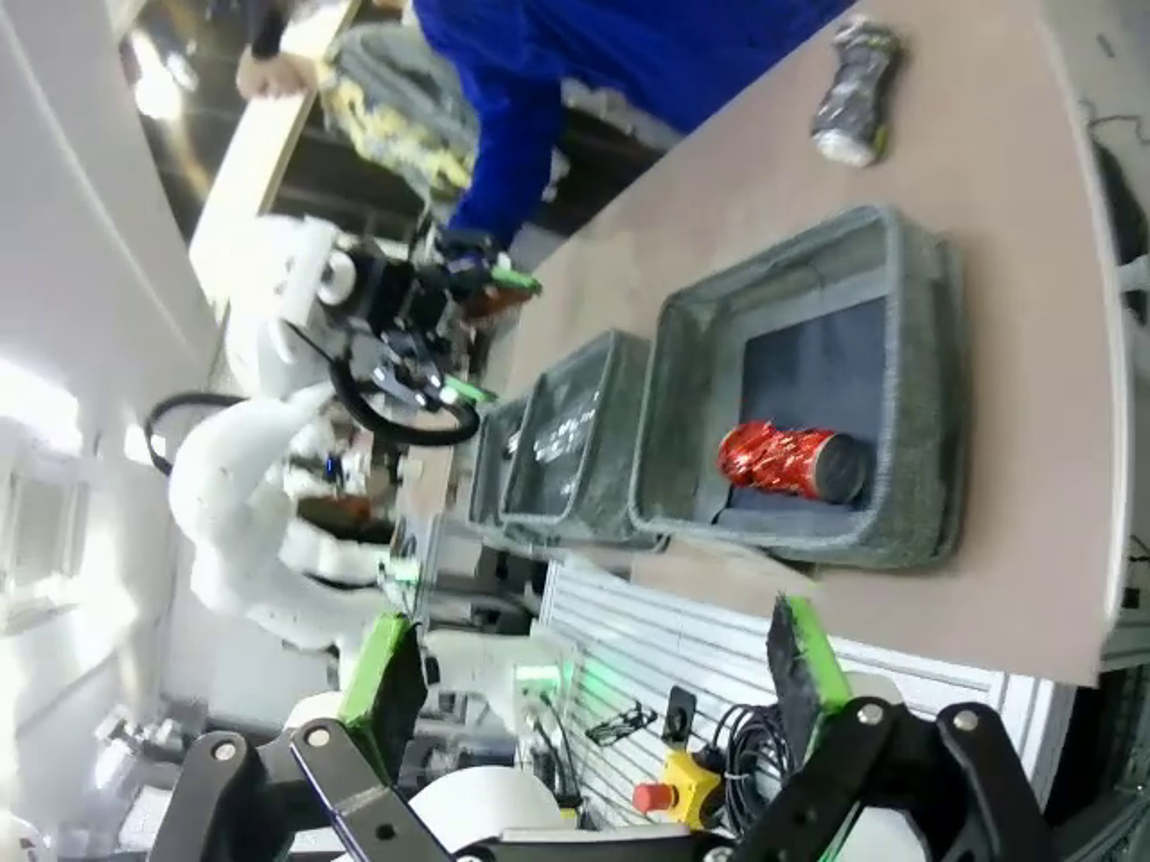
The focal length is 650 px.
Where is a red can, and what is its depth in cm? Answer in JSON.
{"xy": [816, 466], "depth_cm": 41.8}
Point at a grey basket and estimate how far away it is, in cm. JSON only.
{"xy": [872, 268], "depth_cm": 44.7}
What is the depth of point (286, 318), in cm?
46.8
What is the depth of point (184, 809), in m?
0.072
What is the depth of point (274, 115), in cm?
475.0
